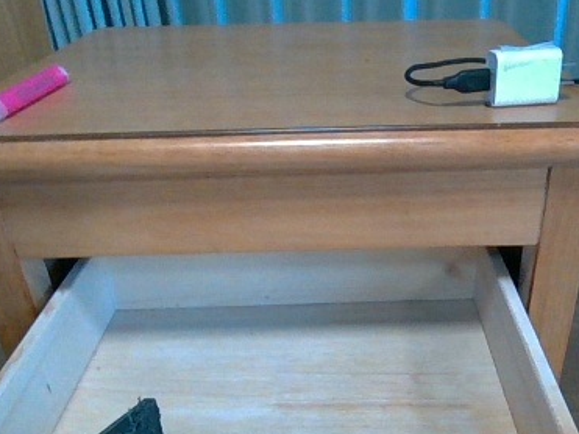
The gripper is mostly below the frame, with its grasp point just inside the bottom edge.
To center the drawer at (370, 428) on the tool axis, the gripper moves 0.2 cm right and 24.5 cm down.
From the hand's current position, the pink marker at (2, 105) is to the left.
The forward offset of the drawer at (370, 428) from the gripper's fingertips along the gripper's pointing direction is 25.2 cm.
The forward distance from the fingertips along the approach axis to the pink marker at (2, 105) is 34.2 cm.
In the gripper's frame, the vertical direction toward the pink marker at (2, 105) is down.
